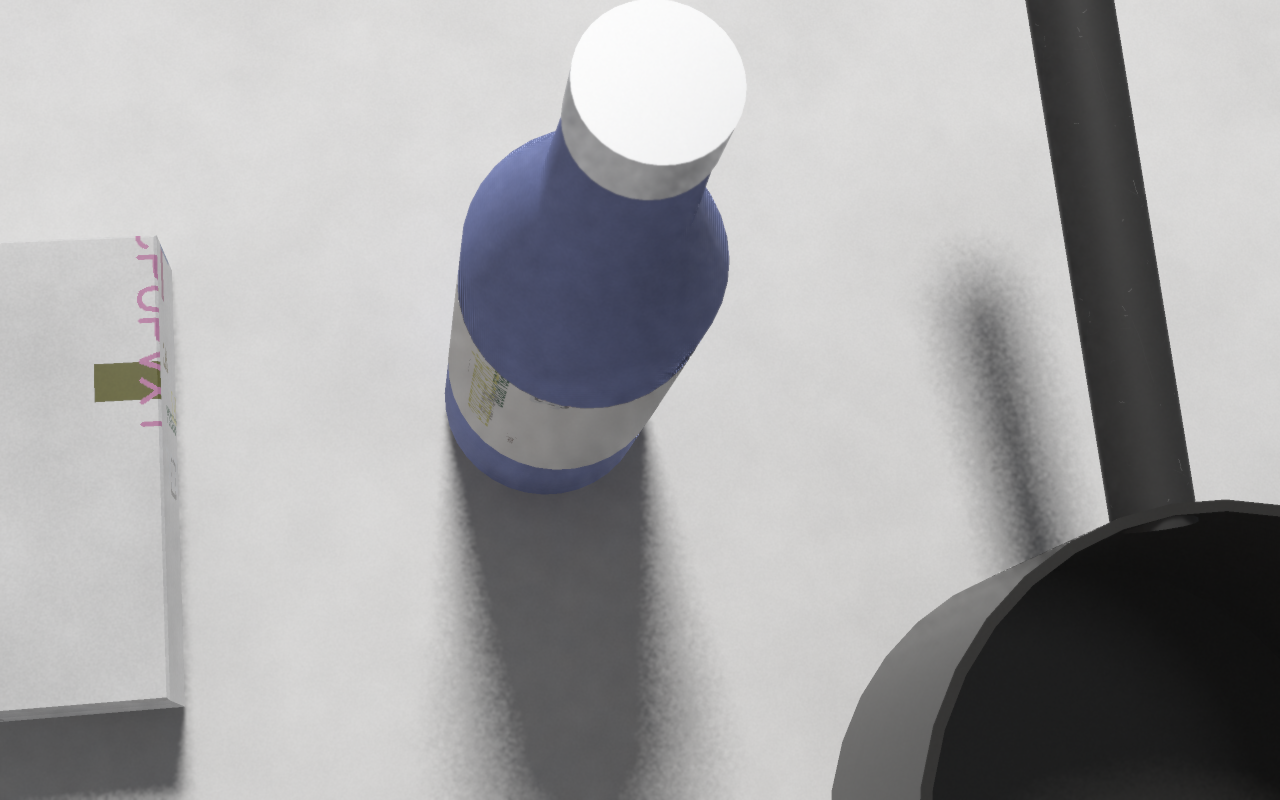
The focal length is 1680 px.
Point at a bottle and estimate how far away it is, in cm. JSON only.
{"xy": [595, 254], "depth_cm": 32.5}
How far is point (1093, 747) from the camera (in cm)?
49.9
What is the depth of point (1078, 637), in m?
0.507
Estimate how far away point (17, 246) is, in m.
0.459
